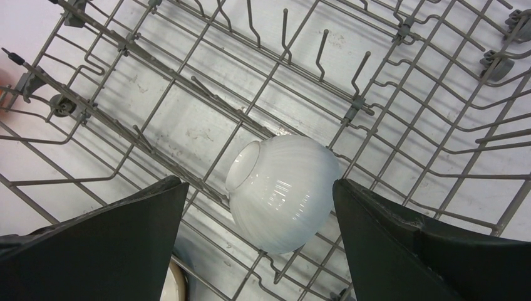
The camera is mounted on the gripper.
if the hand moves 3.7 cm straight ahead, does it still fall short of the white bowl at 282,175 Yes
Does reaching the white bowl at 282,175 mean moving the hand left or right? Right
